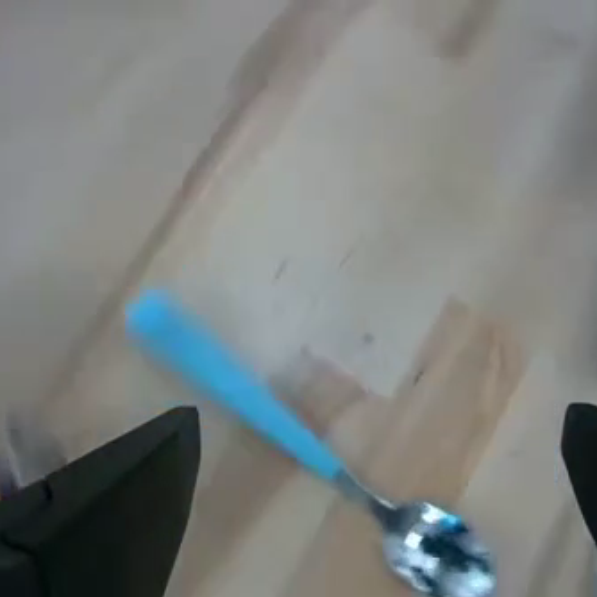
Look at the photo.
My fingers reach the pale blue-handled spoon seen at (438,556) once I move 0.029 m right, 0.095 m down and 0.072 m forward.
Measured against the claw, the blue handle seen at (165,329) lies left.
Only counting the approach direction, the blue handle is forward of the fingertip plane by 0.073 m.
